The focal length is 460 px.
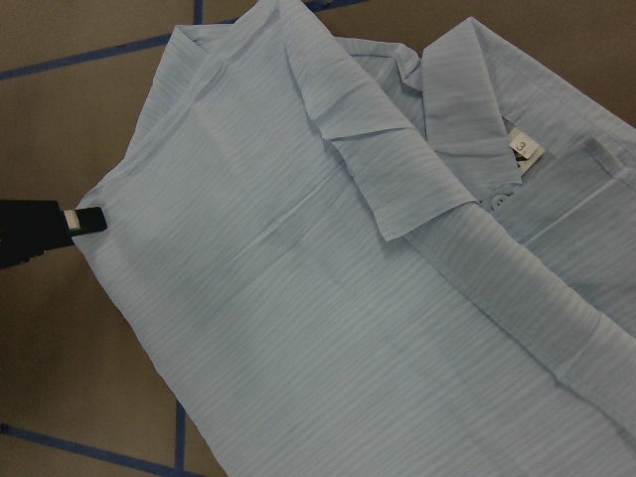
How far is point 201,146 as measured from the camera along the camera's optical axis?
401 mm

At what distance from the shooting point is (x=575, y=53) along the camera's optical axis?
0.29 metres

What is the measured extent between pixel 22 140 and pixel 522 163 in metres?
0.50

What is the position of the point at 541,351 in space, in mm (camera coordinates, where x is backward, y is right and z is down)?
(-290, 140, 72)

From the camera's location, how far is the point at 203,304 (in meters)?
0.39

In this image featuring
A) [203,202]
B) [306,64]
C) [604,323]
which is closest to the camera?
[604,323]

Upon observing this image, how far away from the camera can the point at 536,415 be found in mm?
291

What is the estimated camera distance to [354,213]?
1.132 feet

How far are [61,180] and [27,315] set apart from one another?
146mm

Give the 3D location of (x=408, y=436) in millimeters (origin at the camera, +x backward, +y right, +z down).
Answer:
(-319, 62, 139)

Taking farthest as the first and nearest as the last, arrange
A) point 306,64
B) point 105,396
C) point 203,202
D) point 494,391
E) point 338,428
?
point 105,396 > point 203,202 > point 306,64 > point 338,428 > point 494,391

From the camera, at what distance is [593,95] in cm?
28.9

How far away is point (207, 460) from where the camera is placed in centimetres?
38.3

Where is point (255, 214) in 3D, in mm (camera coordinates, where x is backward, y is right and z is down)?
(-377, -52, -19)

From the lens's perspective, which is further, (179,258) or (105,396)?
(105,396)

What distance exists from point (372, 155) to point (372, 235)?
0.06 meters

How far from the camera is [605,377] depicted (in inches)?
10.76

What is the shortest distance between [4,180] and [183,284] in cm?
27.3

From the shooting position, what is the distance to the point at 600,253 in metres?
0.28

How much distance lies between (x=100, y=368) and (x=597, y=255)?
42.4 centimetres

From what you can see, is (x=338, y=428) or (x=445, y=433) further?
(x=338, y=428)

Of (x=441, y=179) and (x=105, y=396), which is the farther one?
(x=105, y=396)

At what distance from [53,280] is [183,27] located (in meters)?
0.28
